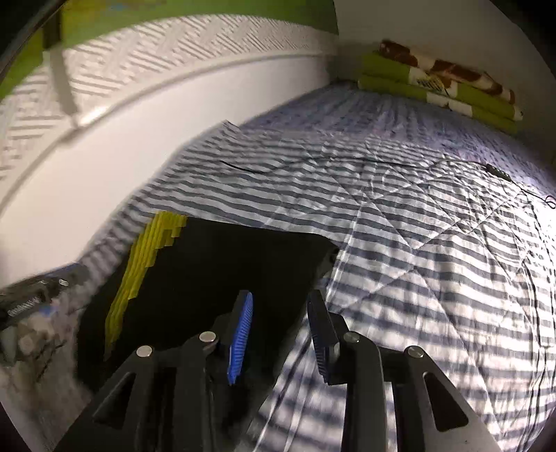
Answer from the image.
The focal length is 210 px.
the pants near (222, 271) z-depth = 20.9cm
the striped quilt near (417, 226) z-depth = 21.8cm
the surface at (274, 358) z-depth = 14.8cm
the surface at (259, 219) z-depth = 26.7cm
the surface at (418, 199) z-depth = 24.7cm
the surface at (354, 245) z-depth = 21.6cm
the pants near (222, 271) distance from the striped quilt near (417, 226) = 22.4cm
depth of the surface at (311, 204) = 27.0cm
